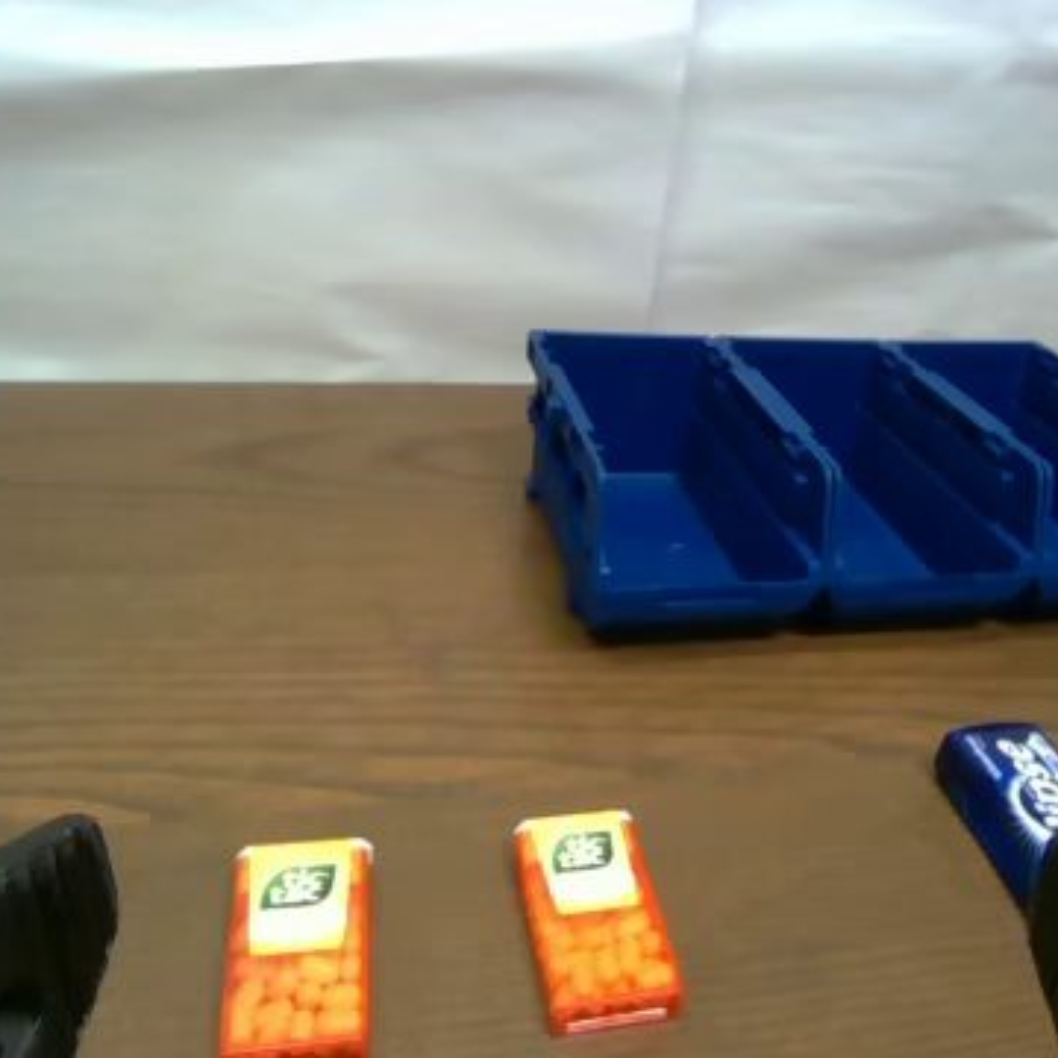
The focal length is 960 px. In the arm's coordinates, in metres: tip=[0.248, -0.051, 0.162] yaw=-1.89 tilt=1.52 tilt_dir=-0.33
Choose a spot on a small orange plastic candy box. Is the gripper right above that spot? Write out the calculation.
Small orange plastic candy box: at (295, 1003)
Where the gripper would land: below the picture
Gap right in the picture ≈ -0.056 m
Gap up in the picture ≈ 0.080 m
Picture right, in the arm's axes = (cos(yaw), sin(yaw)) = (cos(-1.89), sin(-1.89)) = (-0.314, -0.949)
Picture up, in the arm's axes = (-sin(yaw), cos(yaw)) = (0.949, -0.314)
Move = gap right × picture right + gap up × picture up = -0.056 × (-0.314, -0.949) + 0.080 × (0.949, -0.314) = (0.094, 0.028) m
New position = tip + move = (0.248, -0.051) + (0.094, 0.028) = (0.342, -0.023) m
Length of the move = √(0.094² + 0.028²) = 0.098 m
Lined up (within 0.02 m)? 0.098 ≥ 0.02, so no
